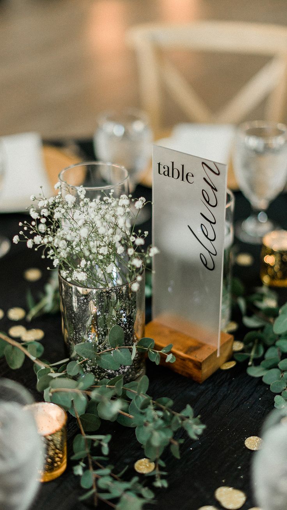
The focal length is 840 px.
- I want the one farther from the camera, the silver speckled vase located at (100,319) or pixel (243,36). Format: JSON
- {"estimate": "pixel (243,36)"}
- From where this photo was taken, how far away is the wooden base block located at (190,351)? (Unit: centimeters) Format: JSON
- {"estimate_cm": 103.5}
- the depth at the frosted glass table number sign located at (189,243)? (Unit: centimeters) Format: JSON
- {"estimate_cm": 102.4}
- How far into the scene is the gold votive candle holder located at (51,437), counting from the camera? (Unit: centimeters) Format: JSON
- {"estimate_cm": 88.9}
- Could you tell me how far apart the wooden base block located at (190,351) and the white cloth napkin located at (202,140) really are? (Unit: centimeters) Format: JSON
- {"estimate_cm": 65.6}
- Quick one: the white cloth napkin located at (202,140) nearer the lens than pixel (14,309)? Format: JSON
- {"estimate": false}
- What distance separates the glass goblet located at (124,140) from the camera? (Unit: centimeters) Format: JSON
- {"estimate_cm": 144.5}
